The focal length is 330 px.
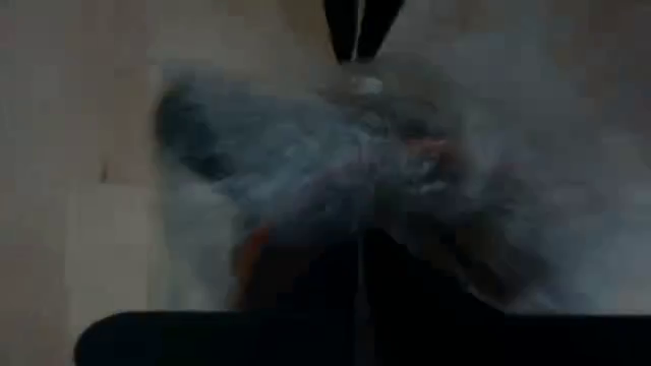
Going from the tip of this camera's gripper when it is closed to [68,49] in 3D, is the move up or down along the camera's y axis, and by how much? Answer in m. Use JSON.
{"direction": "up", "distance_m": 0.087}

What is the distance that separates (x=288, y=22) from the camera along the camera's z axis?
0.168m

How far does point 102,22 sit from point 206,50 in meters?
0.053

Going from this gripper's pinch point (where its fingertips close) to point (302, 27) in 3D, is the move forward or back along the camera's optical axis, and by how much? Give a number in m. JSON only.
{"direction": "forward", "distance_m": 0.058}

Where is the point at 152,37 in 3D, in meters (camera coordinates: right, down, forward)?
(-0.089, -0.075, 0.167)

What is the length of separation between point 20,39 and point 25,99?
0.029 meters

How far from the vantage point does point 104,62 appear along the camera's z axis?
168mm

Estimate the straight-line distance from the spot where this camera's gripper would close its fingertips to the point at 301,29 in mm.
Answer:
115

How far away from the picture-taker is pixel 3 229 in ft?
0.589

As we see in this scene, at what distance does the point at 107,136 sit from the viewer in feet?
0.573

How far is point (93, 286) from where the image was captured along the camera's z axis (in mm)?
188

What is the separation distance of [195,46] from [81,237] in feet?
0.405

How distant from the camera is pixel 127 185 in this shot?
17.8 centimetres

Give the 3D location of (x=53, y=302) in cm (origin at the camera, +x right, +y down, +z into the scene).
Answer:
(-15.9, 6.9, 19.0)

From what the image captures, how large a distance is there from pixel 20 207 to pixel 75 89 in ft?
0.238

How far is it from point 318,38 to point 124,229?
14.7cm

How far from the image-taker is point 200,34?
168mm

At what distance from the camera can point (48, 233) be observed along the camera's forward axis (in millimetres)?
182

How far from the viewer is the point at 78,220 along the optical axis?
0.594ft

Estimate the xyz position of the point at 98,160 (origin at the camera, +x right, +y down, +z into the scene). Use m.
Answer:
(-0.123, -0.013, 0.176)

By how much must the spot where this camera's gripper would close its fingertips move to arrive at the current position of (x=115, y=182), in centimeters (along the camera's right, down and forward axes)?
(-12.5, -2.0, 6.9)
